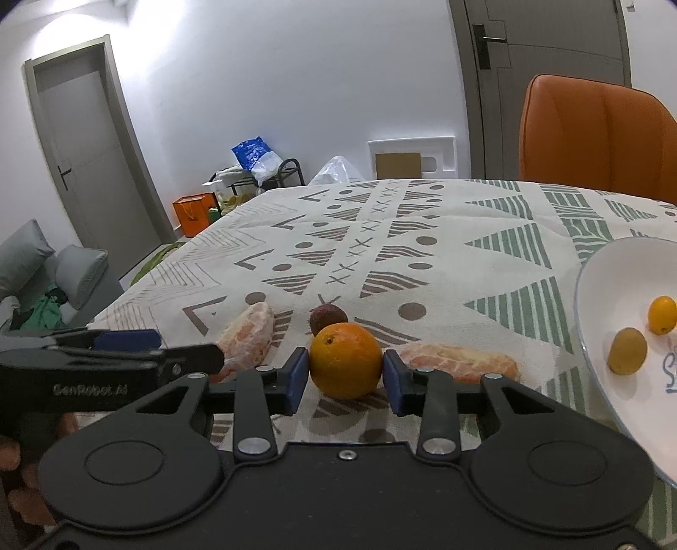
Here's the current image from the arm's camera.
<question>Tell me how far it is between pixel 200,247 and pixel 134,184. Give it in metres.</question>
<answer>Around 2.513 metres</answer>
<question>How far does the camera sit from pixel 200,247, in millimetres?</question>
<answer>Around 389 millimetres</answer>
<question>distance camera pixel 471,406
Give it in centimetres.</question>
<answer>Around 8.3 centimetres</answer>
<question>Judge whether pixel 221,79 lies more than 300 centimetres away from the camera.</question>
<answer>No</answer>
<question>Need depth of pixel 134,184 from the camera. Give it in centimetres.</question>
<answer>Around 215.7 centimetres</answer>
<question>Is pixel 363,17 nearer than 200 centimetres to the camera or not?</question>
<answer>Yes</answer>
